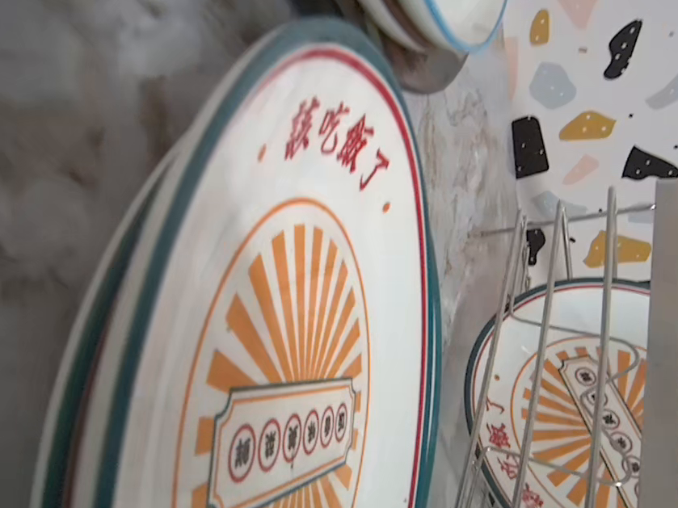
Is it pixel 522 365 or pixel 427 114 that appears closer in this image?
pixel 427 114

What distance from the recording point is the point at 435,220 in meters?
0.320

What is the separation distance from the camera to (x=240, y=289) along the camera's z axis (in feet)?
0.419

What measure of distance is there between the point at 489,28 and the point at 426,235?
0.281ft

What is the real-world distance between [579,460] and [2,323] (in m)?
0.302

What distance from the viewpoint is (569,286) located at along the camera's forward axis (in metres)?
0.363

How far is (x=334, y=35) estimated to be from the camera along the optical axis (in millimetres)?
135

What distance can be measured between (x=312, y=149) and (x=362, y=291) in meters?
0.059

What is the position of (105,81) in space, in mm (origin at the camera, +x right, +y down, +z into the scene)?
(-53, -36, 117)

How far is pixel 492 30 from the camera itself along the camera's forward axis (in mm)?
239

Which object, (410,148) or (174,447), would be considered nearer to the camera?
(174,447)

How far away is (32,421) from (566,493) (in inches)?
11.01

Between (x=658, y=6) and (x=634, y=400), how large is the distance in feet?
0.915

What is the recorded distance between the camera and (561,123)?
514mm

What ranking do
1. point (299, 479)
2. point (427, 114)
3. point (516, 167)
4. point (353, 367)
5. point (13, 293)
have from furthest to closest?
point (516, 167) → point (427, 114) → point (353, 367) → point (299, 479) → point (13, 293)

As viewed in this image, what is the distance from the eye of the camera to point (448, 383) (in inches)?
13.57

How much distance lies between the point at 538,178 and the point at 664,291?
0.267 meters

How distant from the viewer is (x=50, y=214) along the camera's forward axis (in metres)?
0.105

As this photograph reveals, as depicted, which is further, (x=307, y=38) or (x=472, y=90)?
(x=472, y=90)

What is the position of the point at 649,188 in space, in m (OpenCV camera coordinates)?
(0.265, -0.052, 0.518)

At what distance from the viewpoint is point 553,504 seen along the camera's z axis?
293 millimetres

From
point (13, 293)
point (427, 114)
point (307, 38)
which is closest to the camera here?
point (13, 293)

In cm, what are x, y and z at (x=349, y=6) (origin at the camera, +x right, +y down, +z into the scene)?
(0.2, -7.2, 17.5)
